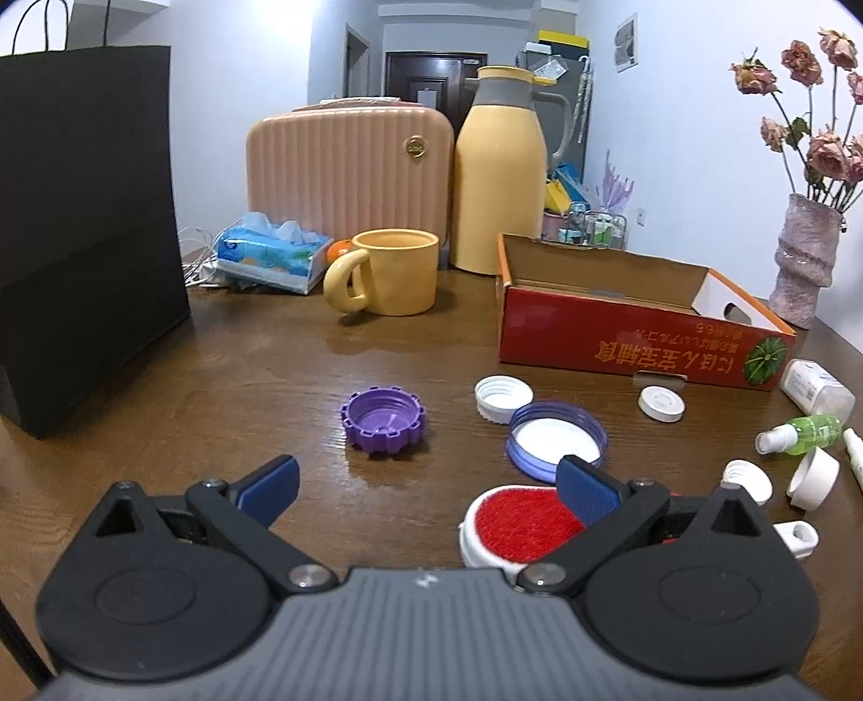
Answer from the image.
Question: how wide is the purple notched plastic cap located at (382,419), more than 9cm?
Answer: nope

Question: Tell me which of the white cap located at (657,403) and the yellow mug located at (391,268) sits nearer to the lens.
Answer: the white cap

Question: Please tell me the depth of the purple notched plastic cap located at (382,419) as seen from the camera. Answer in centimetres.
Answer: 26.6cm

